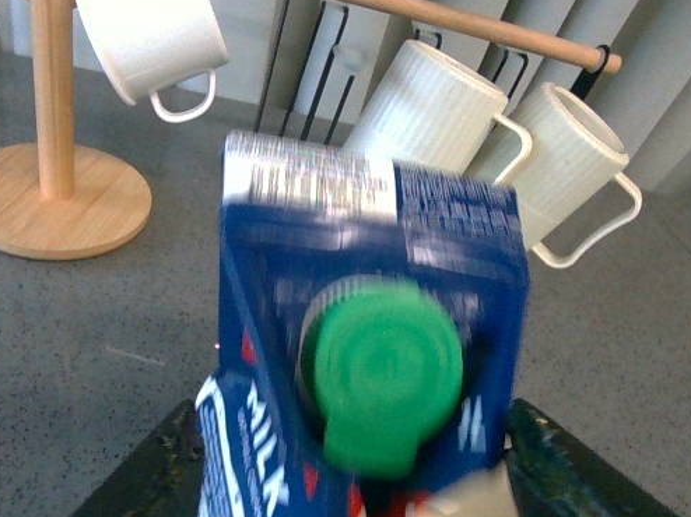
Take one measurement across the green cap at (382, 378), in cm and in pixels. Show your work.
Physical span ≈ 2.5 cm
Edge pixels: (310, 386), (462, 371)
Apparent span = √((462 - 310)² + (386 - 371)²) = 153 px
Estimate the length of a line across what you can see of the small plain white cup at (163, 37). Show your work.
Physical span ≈ 6.9 cm
Edge pixels: (98, 60), (217, 19)
Apparent span = √((217 - 98)² + (60 - 19)²) = 126 px
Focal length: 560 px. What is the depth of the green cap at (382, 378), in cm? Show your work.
Distance from the camera = focal length · physical span / apparent span = 560 · 2.5 / 153 = 9.2 cm
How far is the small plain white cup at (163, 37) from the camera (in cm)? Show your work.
Distance from the camera = focal length · physical span / apparent span = 560 · 6.9 / 126 = 30.7 cm
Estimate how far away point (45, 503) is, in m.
0.244
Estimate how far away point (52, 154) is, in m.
0.363
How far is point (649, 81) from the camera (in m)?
0.597
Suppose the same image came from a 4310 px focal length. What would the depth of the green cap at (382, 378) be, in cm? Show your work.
Distance from the camera = focal length · physical span / apparent span = 4310 · 2.5 / 153 = 70.4 cm
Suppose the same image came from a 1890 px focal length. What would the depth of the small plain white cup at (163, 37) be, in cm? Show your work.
Distance from the camera = focal length · physical span / apparent span = 1890 · 6.9 / 126 = 103.5 cm
